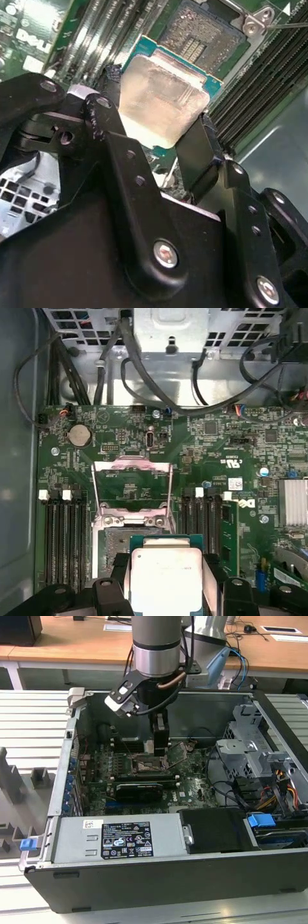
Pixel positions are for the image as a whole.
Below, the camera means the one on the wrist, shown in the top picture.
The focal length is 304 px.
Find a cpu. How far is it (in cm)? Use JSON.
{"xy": [168, 88], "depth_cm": 13.8}
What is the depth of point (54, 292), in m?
0.05
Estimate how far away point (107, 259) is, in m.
0.06
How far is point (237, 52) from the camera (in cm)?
21.2
